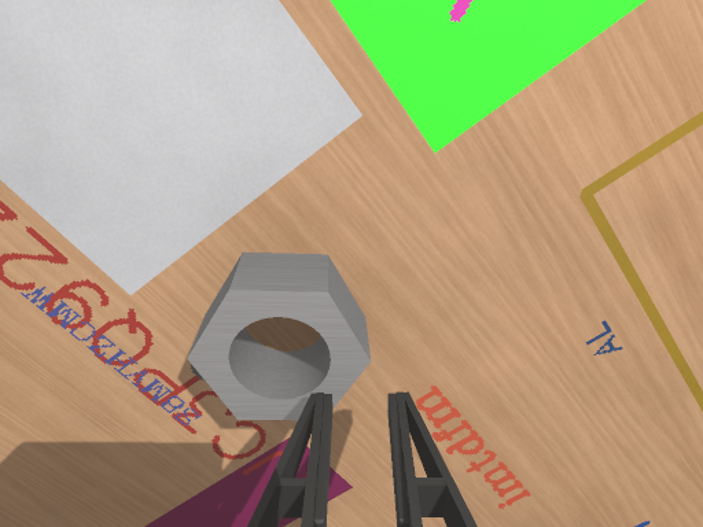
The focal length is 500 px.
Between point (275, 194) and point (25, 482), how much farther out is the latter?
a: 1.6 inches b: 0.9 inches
a
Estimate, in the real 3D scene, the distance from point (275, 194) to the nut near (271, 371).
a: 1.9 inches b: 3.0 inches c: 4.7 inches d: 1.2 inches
a
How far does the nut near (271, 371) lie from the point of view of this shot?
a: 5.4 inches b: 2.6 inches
a
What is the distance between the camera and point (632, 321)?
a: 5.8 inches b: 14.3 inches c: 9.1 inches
a
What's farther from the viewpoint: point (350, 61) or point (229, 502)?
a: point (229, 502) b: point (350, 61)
a
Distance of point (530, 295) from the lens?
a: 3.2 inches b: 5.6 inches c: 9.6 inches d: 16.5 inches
b
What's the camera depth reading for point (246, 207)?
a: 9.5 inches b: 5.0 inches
b
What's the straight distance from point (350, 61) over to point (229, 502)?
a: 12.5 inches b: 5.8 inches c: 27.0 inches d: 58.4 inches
b
